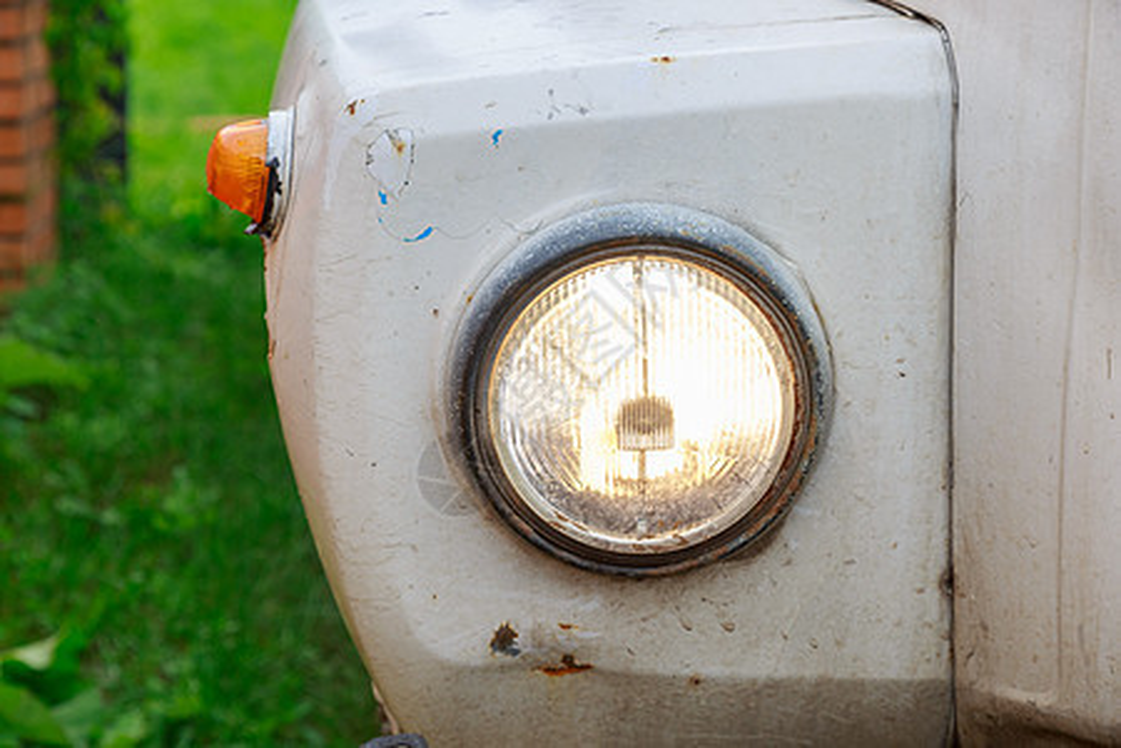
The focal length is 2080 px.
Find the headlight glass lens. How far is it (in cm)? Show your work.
Position in the image: (641, 402)
Edges: (494, 455), (793, 347)
Size in pixels = √((793 − 494)² + (455 − 347)²) = 318 px
Real size ≈ 17.2 cm
Distance from the camera = focal length × real size / size in pixels = 2080 × 17.2 / 318 = 112.5 cm
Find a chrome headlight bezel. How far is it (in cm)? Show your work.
Position in the image: (591, 250)
Edges: (452, 410), (820, 325)
Size in pixels = √((820 − 452)² + (410 − 325)²) = 378 px
Real size ≈ 20.5 cm
Distance from the camera = focal length × real size / size in pixels = 2080 × 20.5 / 378 = 112.8 cm
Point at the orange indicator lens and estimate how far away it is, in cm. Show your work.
Position in the image: (240, 168)
Edges: (240, 123), (247, 215)
Size in pixels = √((247 − 240)² + (215 − 123)²) = 92 px
Real size ≈ 5.4 cm
Distance from the camera = focal length × real size / size in pixels = 2080 × 5.4 / 92 = 122.1 cm
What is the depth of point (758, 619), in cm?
116.7
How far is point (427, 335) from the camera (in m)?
1.138
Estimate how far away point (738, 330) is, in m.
1.123
